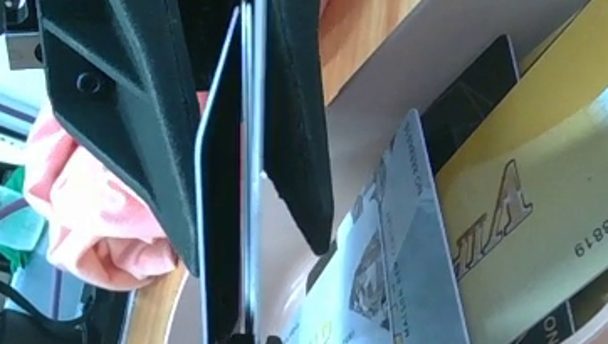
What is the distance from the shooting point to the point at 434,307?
156 mm

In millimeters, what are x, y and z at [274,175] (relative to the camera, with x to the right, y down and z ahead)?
(-6, 1, 149)

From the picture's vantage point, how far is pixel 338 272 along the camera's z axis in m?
0.212

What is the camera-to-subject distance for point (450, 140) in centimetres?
18.1

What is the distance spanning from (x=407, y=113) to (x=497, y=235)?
2.32 inches

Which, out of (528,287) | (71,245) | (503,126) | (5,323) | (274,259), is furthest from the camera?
(5,323)

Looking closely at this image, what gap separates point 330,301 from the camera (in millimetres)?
213

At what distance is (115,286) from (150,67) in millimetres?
293

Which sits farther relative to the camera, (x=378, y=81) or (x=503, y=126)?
(x=378, y=81)

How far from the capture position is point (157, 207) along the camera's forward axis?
0.524ft

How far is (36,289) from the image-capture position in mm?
773

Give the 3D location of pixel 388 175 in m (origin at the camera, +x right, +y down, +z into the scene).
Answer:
(0.023, 0.001, 0.195)

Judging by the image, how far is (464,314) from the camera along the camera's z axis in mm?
146

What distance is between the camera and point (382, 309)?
17.8cm

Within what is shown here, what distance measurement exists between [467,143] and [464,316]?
1.73 inches

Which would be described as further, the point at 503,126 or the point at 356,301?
the point at 356,301

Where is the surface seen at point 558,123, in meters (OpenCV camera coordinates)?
(0.050, -0.009, 0.145)

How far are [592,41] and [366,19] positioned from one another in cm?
16.8

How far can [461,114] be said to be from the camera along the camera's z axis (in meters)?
0.180

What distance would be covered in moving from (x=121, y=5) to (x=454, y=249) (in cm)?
8.7

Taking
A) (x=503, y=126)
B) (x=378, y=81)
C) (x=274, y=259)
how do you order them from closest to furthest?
(x=503, y=126)
(x=378, y=81)
(x=274, y=259)

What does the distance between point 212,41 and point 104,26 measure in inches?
1.00
